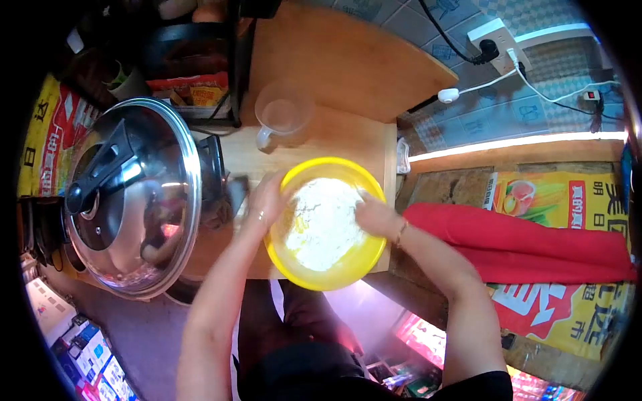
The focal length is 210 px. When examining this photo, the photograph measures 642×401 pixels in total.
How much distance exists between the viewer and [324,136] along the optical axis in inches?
22.36

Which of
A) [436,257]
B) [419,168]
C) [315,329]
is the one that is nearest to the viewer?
[436,257]

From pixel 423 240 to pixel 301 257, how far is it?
31.4 cm

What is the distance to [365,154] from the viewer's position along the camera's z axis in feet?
2.121

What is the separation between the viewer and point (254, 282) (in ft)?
2.576

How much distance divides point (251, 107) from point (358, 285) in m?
1.204

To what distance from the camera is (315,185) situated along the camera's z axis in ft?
1.763

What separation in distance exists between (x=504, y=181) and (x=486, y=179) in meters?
0.081

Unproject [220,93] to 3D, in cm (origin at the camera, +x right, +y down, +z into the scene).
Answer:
(-22.0, -22.6, 31.2)

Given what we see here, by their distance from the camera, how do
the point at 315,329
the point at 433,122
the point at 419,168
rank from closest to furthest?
1. the point at 315,329
2. the point at 433,122
3. the point at 419,168

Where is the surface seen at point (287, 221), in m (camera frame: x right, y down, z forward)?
(-0.115, 0.031, 0.522)

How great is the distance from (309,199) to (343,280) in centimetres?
22.3

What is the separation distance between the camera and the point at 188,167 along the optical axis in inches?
10.26

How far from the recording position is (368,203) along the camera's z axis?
1.597 ft

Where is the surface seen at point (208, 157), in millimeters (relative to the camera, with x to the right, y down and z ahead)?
(-185, -78, 262)

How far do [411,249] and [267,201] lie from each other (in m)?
0.288

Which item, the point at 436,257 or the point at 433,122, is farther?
the point at 433,122

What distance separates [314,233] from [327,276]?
12.4 centimetres

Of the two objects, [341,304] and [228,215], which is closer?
[228,215]

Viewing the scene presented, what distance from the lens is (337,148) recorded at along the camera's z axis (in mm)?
615

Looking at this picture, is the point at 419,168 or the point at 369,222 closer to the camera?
the point at 369,222

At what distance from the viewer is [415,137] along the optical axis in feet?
2.415

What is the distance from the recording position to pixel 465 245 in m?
0.418
